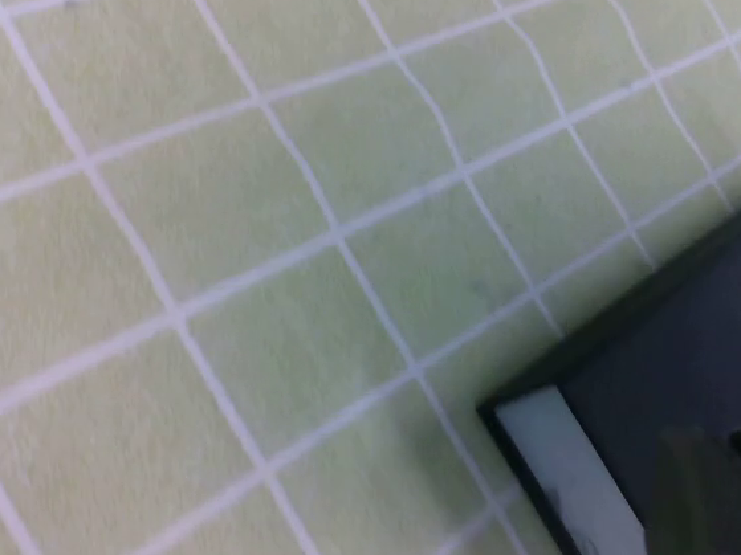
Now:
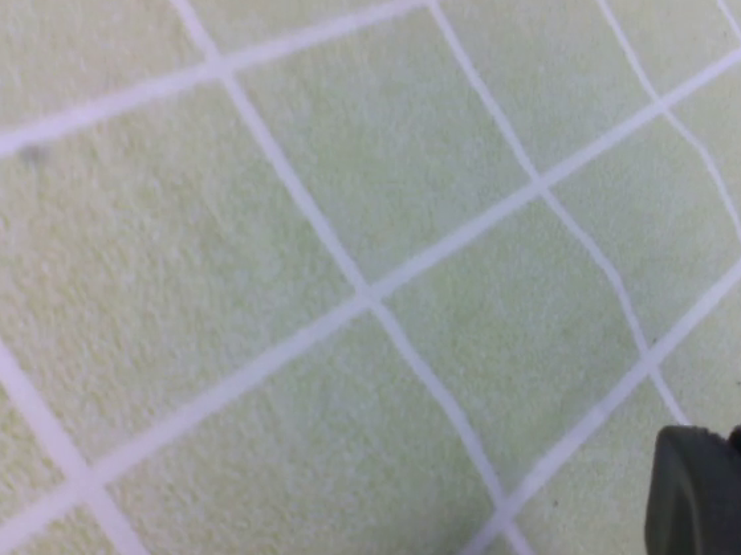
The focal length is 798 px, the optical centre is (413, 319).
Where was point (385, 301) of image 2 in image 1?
[266, 104]
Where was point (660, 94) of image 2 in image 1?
[503, 6]
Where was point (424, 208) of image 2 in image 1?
[302, 56]
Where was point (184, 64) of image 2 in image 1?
out of view
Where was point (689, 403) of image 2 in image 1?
[492, 202]
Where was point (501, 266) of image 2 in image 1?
[353, 97]
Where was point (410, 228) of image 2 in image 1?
[290, 66]
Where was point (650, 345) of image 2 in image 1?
[465, 161]
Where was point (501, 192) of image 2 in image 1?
[360, 54]
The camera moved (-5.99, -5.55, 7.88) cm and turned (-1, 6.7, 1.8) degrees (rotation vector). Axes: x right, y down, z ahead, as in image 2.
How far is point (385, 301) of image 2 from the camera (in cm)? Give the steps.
In image 1: (266, 104)
Lens distortion: small
Corrected for the turn = (266, 104) rotated by (1, -6.7, -1.8) degrees = (159, 89)
Disparity in x = 159 - 385 = -226 px
Pixels from centre = 159 - 413 = -254 px
Depth = (focal length · move right - pixels from centre · move ahead) / disparity = (798 · (-5.99) - (-254) · 7.88) / (-226) = (-4780.02 - (-2001.52)) / (-226) = -2778.5 / (-226) = 12.3 cm
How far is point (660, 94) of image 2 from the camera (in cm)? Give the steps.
In image 1: (503, 6)
Lens distortion: small
Corrected for the turn = (503, 6) rotated by (1, -6.7, -1.8) degrees = (400, -10)
Disparity in x = 400 - 660 = -260 px
Pixels from centre = 400 - 413 = -13 px
Depth = (focal length · move right - pixels from centre · move ahead) / disparity = (798 · (-5.99) - (-13) · 7.88) / (-260) = (-4780.02 - (-102.44)) / (-260) = -4677.58 / (-260) = 18.0 cm
